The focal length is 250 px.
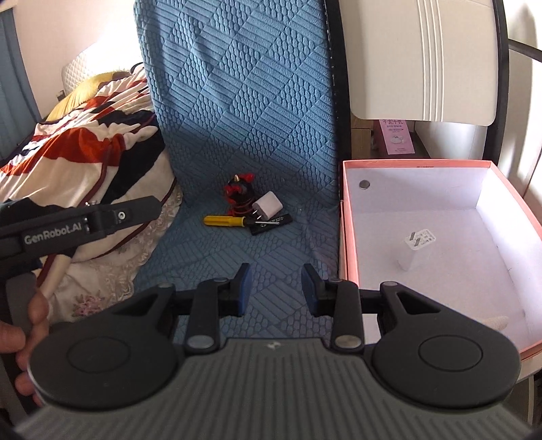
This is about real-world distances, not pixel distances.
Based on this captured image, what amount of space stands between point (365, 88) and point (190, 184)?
0.413 m

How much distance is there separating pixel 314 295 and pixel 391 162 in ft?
1.197

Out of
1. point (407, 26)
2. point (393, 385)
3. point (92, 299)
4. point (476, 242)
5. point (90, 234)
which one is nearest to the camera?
point (393, 385)

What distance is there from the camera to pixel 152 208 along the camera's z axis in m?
0.177

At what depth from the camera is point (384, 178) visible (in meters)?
0.409

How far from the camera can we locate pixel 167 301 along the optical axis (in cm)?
7.6

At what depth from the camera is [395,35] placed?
0.949 ft

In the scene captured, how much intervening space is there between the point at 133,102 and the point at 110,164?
11.76 inches

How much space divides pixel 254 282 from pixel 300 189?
0.689 ft

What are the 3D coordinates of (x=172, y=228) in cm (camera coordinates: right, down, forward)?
(-22.3, 4.6, 52.2)

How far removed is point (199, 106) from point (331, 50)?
0.264 meters

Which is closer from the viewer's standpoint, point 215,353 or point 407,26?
point 215,353

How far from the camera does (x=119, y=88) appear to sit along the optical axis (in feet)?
3.168

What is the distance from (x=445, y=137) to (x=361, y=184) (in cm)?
81.2

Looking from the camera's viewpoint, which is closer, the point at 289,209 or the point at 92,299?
the point at 92,299

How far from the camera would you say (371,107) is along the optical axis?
36.7 centimetres

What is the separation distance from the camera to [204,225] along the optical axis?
1.692 ft

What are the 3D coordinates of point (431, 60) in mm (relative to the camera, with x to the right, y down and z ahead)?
(257, -240, 296)

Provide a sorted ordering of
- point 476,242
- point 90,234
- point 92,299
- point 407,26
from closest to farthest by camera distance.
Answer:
1. point 90,234
2. point 407,26
3. point 92,299
4. point 476,242

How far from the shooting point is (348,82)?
0.343 metres

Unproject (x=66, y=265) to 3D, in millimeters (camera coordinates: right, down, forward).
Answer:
(-318, 89, 281)

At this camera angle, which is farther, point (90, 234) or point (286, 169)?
point (286, 169)

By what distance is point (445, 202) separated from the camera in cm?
41.5
